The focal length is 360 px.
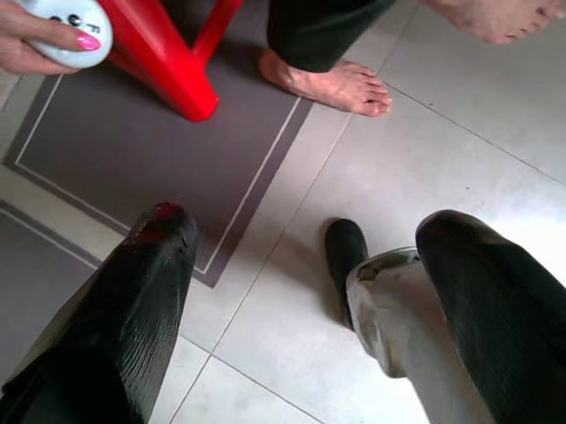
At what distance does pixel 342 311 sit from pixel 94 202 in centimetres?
49.9

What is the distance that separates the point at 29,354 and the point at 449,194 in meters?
0.657

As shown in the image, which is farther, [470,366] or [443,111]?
[443,111]

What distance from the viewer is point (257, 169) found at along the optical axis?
0.645 metres

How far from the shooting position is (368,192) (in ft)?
2.087

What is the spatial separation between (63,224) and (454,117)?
28.95 inches

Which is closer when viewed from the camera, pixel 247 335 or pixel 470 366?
pixel 470 366

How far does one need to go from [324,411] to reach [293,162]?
0.457 metres

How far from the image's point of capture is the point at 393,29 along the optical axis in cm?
63.2

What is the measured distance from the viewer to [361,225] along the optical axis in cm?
64.1

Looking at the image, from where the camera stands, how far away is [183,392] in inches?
25.68

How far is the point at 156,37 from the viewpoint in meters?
0.406

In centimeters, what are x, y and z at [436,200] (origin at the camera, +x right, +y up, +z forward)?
(26.4, 2.0, 62.9)

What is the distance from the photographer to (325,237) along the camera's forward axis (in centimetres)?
64.6

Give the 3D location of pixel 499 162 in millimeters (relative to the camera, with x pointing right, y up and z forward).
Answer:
(372, 84, 623)

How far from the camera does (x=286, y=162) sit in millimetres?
642

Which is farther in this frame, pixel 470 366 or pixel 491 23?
pixel 491 23

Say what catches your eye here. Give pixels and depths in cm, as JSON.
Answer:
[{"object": "controller", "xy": [91, 57], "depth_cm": 31.0}, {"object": "red stool leg", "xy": [172, 74], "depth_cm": 47.6}]
